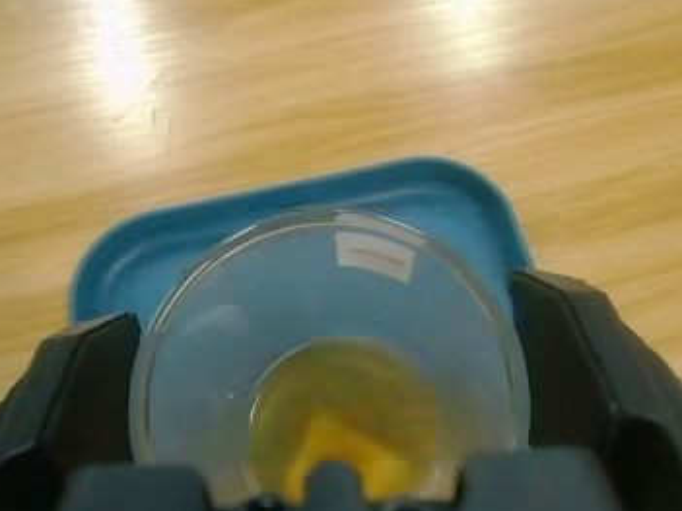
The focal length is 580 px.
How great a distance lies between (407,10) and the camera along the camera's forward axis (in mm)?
281

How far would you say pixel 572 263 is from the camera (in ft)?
0.741

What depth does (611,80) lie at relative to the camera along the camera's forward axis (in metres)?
0.262

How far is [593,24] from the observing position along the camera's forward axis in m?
0.274

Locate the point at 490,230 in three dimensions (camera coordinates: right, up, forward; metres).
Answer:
(0.058, 0.009, 0.230)

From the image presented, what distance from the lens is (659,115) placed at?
9.98 inches

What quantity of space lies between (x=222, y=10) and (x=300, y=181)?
106mm

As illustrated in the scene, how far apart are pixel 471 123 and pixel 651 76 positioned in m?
0.080

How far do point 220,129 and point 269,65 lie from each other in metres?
0.038

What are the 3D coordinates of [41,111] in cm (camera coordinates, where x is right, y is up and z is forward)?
(-13.3, 6.3, 26.4)

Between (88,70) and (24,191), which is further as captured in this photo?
(88,70)

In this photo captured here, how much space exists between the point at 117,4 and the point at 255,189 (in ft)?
0.421

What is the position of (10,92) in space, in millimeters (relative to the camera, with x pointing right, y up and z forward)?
(-149, 73, 269)

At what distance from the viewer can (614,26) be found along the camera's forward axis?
27.4 cm

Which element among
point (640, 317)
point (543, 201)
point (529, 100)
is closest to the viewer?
point (640, 317)

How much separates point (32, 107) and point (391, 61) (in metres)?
0.161

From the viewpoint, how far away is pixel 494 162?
0.246 meters

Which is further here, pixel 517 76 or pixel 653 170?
pixel 517 76

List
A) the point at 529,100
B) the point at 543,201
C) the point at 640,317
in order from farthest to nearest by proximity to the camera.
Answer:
the point at 529,100 > the point at 543,201 > the point at 640,317

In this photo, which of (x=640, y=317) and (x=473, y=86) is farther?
(x=473, y=86)

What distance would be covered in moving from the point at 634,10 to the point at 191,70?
0.651 feet

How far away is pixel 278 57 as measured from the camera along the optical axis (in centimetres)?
27.2

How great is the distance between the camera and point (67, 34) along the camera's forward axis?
0.924ft
